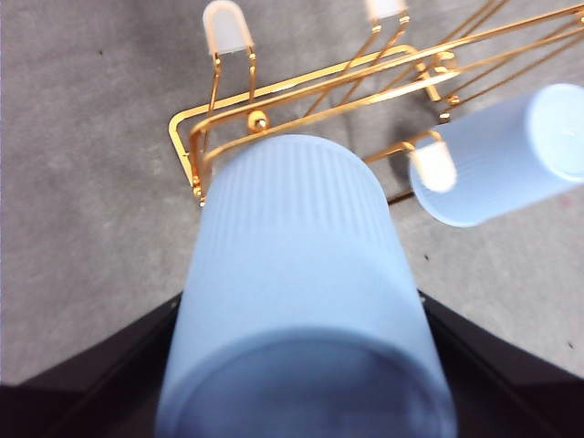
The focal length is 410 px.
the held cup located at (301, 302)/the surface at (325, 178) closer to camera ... The held cup located at (301, 302)
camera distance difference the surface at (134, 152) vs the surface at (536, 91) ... 8.7 centimetres
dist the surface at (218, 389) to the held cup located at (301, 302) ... 2.1 centimetres
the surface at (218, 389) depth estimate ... 7.4 centimetres
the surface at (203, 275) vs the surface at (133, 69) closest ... The surface at (203, 275)
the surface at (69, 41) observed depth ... 32.0 centimetres
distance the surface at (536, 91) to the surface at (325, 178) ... 18.9 centimetres
